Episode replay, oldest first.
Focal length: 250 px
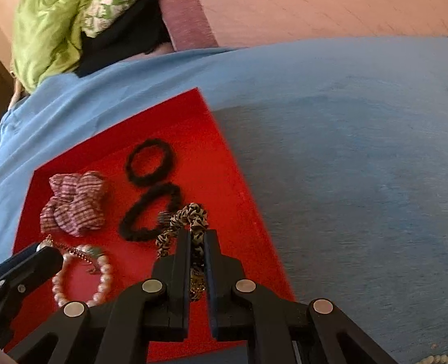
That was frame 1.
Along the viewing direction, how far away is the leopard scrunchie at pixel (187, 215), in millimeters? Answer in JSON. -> {"value_mm": 133}
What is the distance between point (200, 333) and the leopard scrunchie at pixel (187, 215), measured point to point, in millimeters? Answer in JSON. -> {"value_mm": 80}
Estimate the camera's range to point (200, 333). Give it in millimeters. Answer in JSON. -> {"value_mm": 139}
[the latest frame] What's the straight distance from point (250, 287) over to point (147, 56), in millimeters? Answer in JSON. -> {"value_mm": 510}
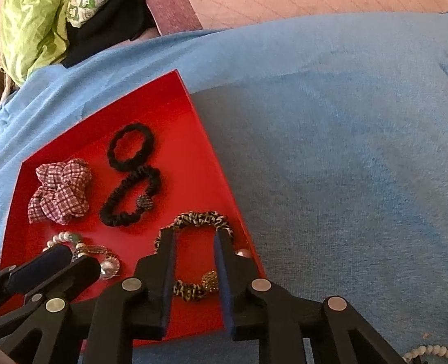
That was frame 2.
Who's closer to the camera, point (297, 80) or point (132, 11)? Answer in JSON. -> {"value": "point (297, 80)"}
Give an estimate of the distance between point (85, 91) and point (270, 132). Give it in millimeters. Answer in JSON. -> {"value_mm": 340}
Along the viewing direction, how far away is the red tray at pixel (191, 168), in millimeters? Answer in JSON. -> {"value_mm": 205}
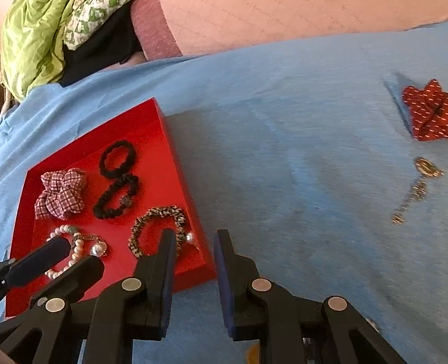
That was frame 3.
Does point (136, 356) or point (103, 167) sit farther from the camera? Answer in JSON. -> {"value": "point (103, 167)"}
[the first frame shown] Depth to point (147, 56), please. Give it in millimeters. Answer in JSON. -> {"value_mm": 460}
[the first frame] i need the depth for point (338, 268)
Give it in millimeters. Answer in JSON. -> {"value_mm": 144}
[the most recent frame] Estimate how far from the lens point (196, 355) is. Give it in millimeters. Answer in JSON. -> {"value_mm": 153}
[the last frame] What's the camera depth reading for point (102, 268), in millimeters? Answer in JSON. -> {"value_mm": 140}
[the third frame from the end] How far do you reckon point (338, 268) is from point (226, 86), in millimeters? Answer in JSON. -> {"value_mm": 249}
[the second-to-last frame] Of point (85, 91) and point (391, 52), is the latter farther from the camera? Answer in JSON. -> {"value": false}
